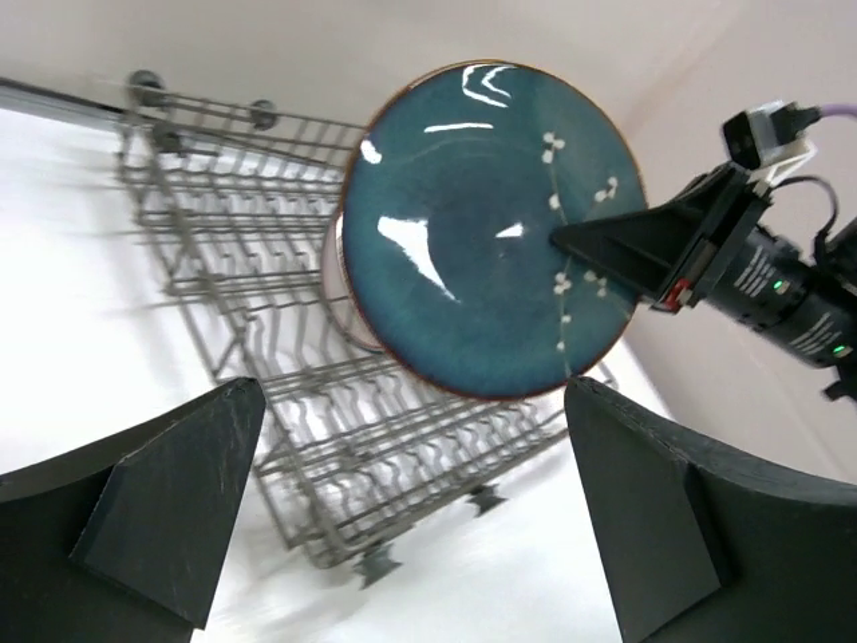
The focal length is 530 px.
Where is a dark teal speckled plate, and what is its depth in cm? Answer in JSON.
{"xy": [489, 154], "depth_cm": 33.5}
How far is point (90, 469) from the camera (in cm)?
8.2
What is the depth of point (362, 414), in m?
0.50
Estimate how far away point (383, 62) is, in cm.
64.7
